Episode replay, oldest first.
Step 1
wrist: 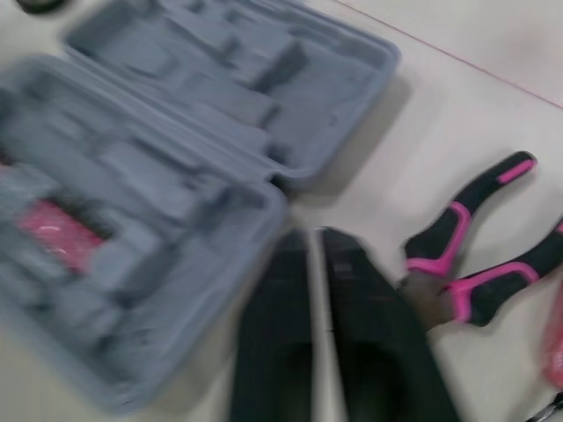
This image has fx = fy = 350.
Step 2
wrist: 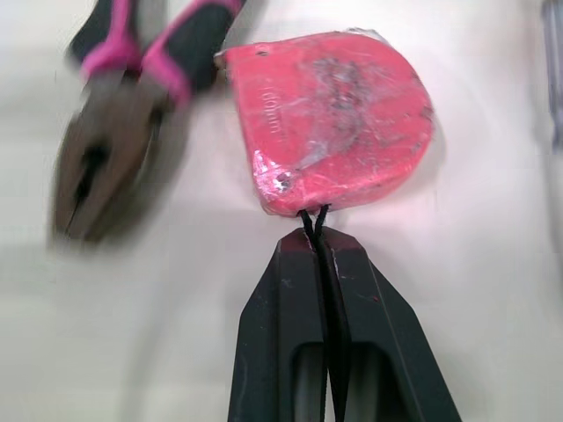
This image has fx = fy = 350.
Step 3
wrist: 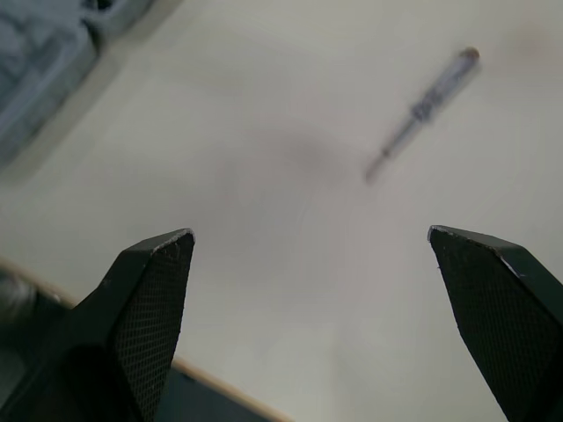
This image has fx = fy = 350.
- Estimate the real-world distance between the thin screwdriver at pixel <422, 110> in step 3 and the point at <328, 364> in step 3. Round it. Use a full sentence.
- Between the thin screwdriver at pixel <422, 110> in step 3 and the point at <328, 364> in step 3, the distance is 0.18 meters.
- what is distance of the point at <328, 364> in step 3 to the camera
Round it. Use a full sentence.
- The point at <328, 364> in step 3 is at a depth of 0.19 meters.
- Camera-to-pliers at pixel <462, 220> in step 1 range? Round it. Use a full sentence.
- Looking through the camera, the pliers at pixel <462, 220> in step 1 is about 0.19 meters away.
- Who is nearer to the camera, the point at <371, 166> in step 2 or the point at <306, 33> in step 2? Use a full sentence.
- In the comparison between the point at <371, 166> in step 2 and the point at <306, 33> in step 2, the closer to the camera is the point at <371, 166> in step 2.
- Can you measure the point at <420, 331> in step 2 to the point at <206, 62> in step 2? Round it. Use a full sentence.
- The Euclidean distance from the point at <420, 331> in step 2 to the point at <206, 62> in step 2 measures 0.11 meters.
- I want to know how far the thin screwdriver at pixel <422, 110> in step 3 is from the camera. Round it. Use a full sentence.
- Seen from the camera, the thin screwdriver at pixel <422, 110> in step 3 lies at a depth of 0.24 meters.
